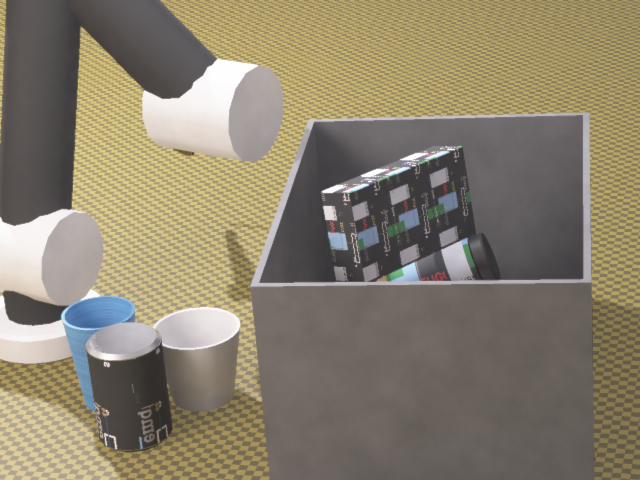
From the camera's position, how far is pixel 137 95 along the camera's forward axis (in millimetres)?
2764

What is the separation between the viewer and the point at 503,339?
65.00 inches

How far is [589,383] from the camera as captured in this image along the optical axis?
1.659 m

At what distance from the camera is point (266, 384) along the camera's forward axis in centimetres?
170.1

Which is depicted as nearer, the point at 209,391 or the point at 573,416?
the point at 573,416

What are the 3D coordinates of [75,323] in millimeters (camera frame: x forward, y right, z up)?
(1923, -252, -86)

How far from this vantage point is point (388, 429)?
170.6 centimetres

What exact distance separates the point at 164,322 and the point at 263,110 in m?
0.252

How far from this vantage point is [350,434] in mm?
1713

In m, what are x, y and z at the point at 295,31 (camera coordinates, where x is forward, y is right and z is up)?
(2.976, -0.039, 0.332)

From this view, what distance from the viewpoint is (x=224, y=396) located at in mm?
1908

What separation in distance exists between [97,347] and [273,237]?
212 mm

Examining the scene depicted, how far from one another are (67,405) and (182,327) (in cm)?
14.4

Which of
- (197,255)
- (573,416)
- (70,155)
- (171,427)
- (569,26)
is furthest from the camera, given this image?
(569,26)

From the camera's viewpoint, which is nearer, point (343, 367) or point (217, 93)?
point (343, 367)

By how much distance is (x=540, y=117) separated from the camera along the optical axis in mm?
1976

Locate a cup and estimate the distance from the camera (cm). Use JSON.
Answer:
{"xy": [200, 356], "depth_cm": 186.6}

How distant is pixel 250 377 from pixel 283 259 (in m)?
0.209
